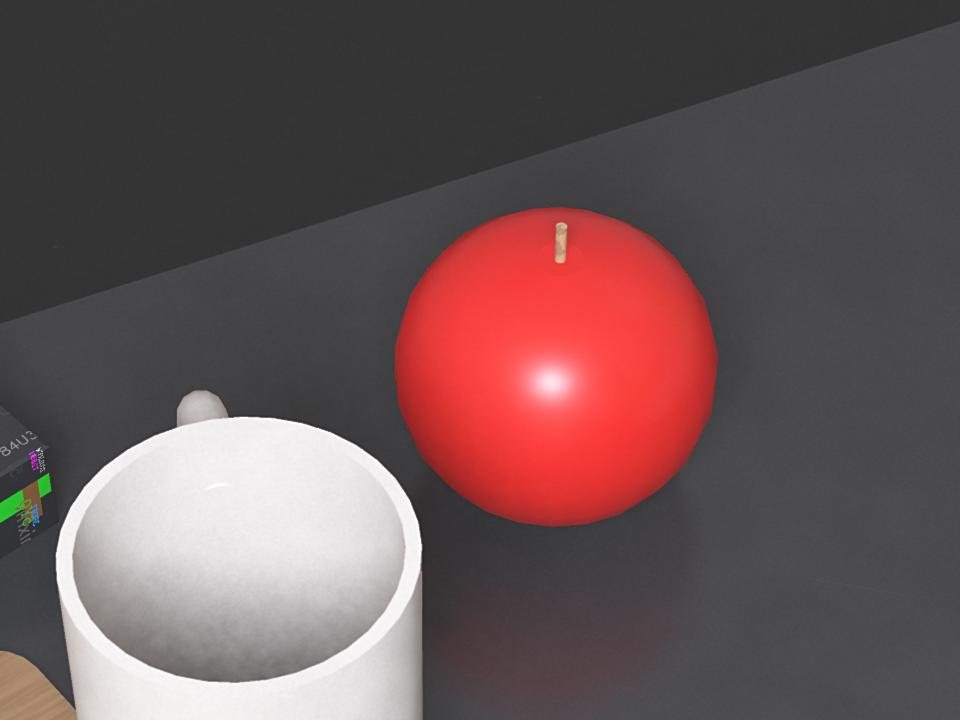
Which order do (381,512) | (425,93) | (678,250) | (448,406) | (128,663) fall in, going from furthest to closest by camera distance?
(425,93), (678,250), (448,406), (381,512), (128,663)

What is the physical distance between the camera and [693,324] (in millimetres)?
668

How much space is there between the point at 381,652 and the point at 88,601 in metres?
0.07

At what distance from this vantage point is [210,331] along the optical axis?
29.23 inches

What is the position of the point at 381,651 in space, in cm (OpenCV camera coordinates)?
(-1.8, 5.4, 54.5)

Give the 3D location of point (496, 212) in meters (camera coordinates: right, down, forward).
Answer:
(0.004, -0.039, 0.774)

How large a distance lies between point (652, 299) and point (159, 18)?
1342 millimetres

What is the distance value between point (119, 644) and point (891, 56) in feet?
1.06

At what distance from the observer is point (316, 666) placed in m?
0.54

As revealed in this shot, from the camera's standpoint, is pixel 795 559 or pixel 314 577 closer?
pixel 314 577

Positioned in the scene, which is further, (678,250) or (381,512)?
(678,250)

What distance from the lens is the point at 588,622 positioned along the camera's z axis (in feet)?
2.23

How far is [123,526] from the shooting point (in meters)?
0.58

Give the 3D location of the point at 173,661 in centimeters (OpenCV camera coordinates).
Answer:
(-6.5, 6.4, 62.3)

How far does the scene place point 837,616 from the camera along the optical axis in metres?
0.68

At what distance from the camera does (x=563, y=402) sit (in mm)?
650

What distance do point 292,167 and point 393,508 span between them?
1305 millimetres

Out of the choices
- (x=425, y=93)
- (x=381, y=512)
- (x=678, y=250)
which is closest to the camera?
(x=381, y=512)

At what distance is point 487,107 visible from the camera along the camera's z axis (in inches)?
74.88

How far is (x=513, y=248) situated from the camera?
66.6 centimetres

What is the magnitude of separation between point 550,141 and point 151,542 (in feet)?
4.28

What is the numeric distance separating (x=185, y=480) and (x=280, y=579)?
0.04 meters

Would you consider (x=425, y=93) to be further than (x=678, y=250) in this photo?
Yes
